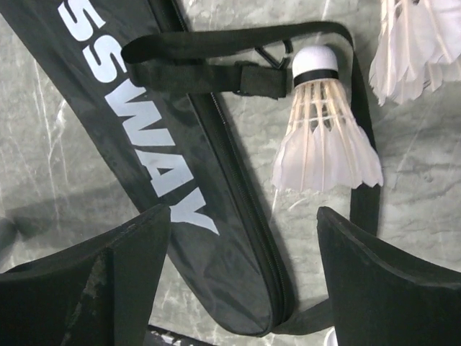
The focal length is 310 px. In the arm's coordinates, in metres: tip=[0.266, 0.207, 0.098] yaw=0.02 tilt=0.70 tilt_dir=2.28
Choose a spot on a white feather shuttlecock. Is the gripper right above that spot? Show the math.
White feather shuttlecock: pixel (436, 32)
Where the gripper would land: (306, 160)
Gap right in the picture ≈ 0.069 m
Gap up in the picture ≈ 0.079 m
Picture right, in the arm's axes = (cos(yaw), sin(yaw)) = (cos(0.02), sin(0.02)) = (1.000, 0.020)
Picture up, in the arm's axes = (-sin(yaw), cos(yaw)) = (-0.020, 1.000)
Move = gap right · picture right + gap up · picture up = 0.069 · (1.000, 0.020) + 0.079 · (-0.020, 1.000) = (0.067, 0.080) m
Target = tip + move = (0.266, 0.207) + (0.067, 0.080) = (0.333, 0.287) m
Distance to move = √(0.067² + 0.080²) = 0.104 m
Lined up (within 0.02 m)? 0.104 ≥ 0.02, so no
